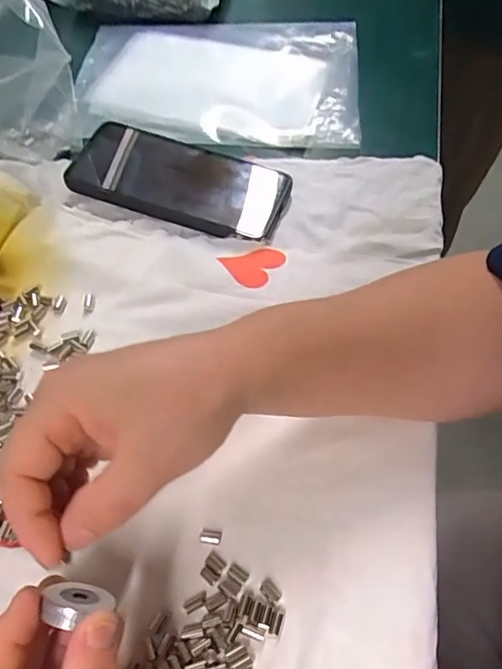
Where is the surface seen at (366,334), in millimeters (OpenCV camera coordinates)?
(55, 3, 243)

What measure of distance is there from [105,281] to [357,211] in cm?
20.0

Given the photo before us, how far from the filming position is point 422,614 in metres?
0.23

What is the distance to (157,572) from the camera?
24.1 cm

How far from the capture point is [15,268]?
382 mm

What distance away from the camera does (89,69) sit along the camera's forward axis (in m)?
0.55

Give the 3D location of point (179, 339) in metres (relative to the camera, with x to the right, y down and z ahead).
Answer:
(-0.029, 0.005, 0.219)

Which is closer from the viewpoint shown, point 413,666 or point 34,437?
point 34,437

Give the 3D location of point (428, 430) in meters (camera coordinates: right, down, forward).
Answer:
(0.105, 0.059, 0.288)

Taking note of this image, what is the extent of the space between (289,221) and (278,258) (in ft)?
0.14

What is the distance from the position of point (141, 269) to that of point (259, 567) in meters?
0.23

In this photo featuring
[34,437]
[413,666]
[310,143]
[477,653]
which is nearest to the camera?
[34,437]

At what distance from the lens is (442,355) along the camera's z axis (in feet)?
0.88

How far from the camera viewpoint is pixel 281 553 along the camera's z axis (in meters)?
0.25

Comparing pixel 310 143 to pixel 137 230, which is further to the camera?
pixel 310 143

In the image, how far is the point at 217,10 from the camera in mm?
587

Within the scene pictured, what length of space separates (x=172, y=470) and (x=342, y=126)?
1.260 ft

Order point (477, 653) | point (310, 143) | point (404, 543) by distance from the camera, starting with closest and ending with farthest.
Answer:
1. point (404, 543)
2. point (477, 653)
3. point (310, 143)

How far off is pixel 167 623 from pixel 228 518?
0.203ft

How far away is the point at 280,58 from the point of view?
1.823 feet

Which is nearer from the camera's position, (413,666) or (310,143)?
(413,666)

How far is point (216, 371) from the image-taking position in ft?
0.68

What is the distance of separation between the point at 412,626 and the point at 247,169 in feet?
1.15
